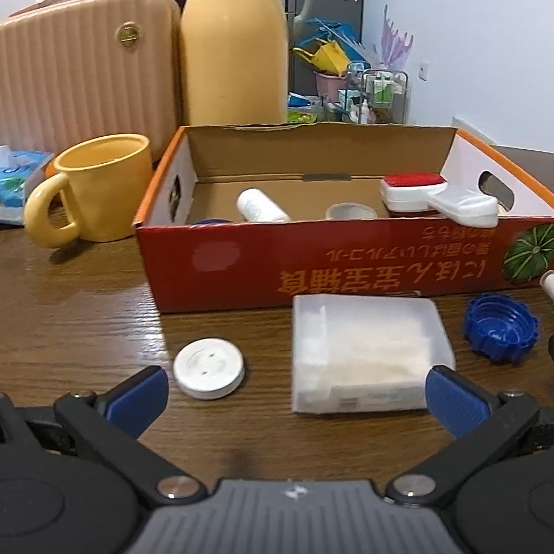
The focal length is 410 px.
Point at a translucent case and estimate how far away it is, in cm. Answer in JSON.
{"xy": [367, 353], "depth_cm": 19.7}
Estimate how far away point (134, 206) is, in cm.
34.6
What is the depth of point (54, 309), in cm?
27.0
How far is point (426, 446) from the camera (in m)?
0.193
